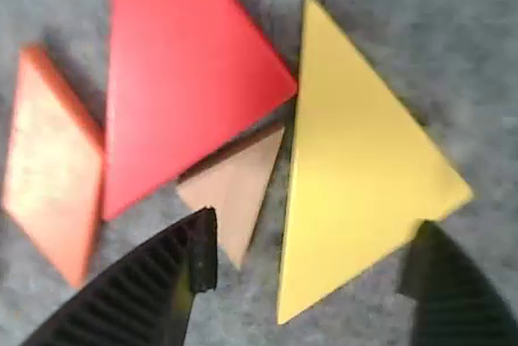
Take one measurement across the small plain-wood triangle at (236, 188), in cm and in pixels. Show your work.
Real size ≈ 2.2 cm
Opposite edges: (192, 174), (264, 197)
Apparent size = √((264 − 192)² + (197 − 174)²) = 76 px
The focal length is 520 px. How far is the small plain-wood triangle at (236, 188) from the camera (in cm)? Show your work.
Distance from the camera = focal length × real size / apparent size = 520 × 2.2 / 76 = 15.1 cm
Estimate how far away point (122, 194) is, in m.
0.144
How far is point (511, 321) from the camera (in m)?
0.091
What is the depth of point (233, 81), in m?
0.131
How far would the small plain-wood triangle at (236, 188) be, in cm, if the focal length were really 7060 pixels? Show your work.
Distance from the camera = focal length × real size / apparent size = 7060 × 2.2 / 76 = 204.4 cm
